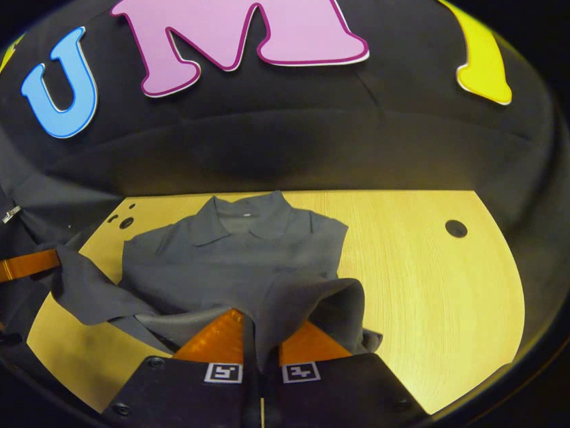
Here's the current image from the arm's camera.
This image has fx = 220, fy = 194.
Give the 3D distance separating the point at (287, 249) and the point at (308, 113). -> 10.4 inches
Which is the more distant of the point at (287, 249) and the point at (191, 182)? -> the point at (191, 182)
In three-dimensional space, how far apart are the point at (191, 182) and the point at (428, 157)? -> 22.1 inches
